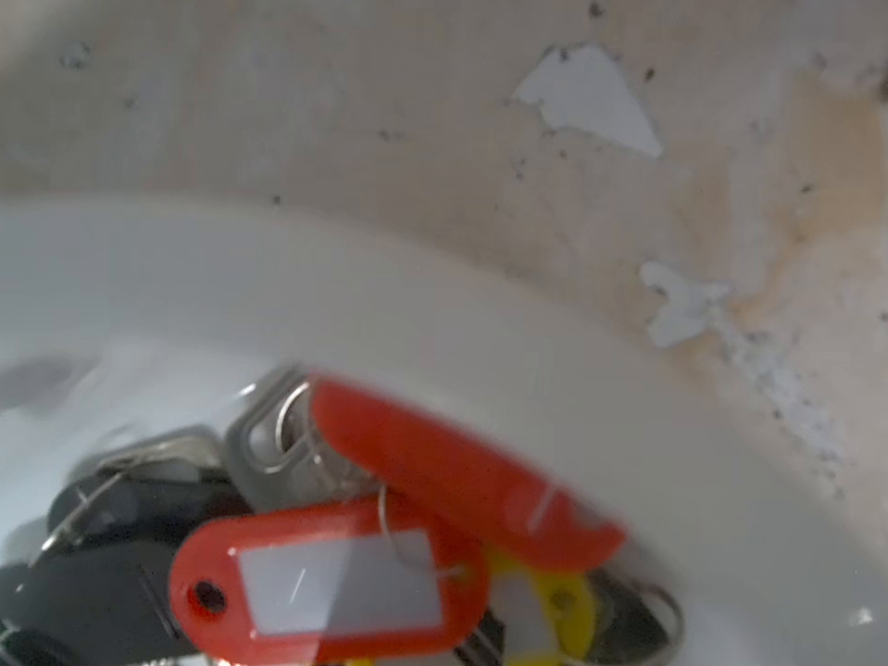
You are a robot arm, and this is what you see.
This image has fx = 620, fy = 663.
Check whether the width of the red-tagged key @ 291,584 is under 0.04 m. Write 1 for yes and 0 for no.
1
From the image, estimate how long the red-tagged key @ 291,584 really is.
0.049 m
Depth estimate for the red-tagged key @ 291,584, please.
0.093 m
